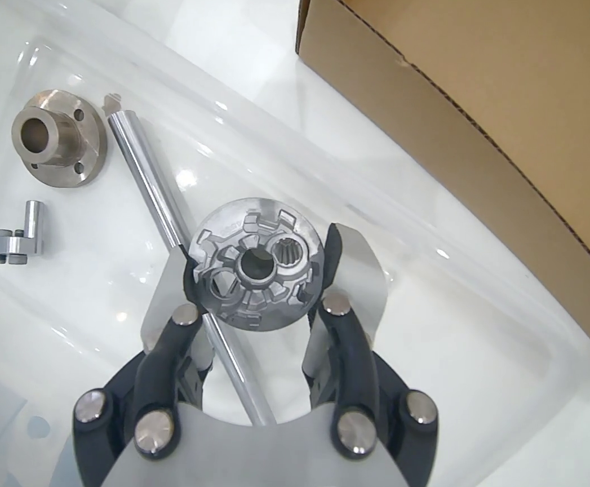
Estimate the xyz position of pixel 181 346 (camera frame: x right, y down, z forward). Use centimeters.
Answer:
(-3.2, 3.0, 7.5)

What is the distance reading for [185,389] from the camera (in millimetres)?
72

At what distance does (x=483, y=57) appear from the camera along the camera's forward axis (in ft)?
0.487

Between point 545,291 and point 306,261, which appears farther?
point 545,291

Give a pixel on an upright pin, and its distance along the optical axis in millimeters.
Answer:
(12, 240), 146 millimeters

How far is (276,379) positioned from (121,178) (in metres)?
0.169

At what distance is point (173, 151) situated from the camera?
0.512 ft

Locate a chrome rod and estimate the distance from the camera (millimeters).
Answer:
(141, 161), 150 millimeters

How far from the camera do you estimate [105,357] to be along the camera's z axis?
18.3cm

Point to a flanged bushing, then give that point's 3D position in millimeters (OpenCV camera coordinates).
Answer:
[57, 136], at (-129, -57, 129)

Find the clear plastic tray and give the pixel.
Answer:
[275,127]

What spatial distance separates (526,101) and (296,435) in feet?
0.670

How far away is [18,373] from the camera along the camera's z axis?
181 millimetres

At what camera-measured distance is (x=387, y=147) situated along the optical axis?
161mm

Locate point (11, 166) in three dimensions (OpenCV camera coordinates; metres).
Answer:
(-0.188, -0.050, 0.152)

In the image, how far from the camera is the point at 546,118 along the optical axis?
6.22 inches

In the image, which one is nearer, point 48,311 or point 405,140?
point 405,140

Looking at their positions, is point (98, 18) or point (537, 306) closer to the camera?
point (98, 18)

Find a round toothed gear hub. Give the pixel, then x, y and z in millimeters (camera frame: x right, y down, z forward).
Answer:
(254, 296), at (-17, 22, 106)

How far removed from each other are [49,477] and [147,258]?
0.712 ft

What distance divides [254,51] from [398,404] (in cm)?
17.4

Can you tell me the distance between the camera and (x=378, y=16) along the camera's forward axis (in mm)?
141
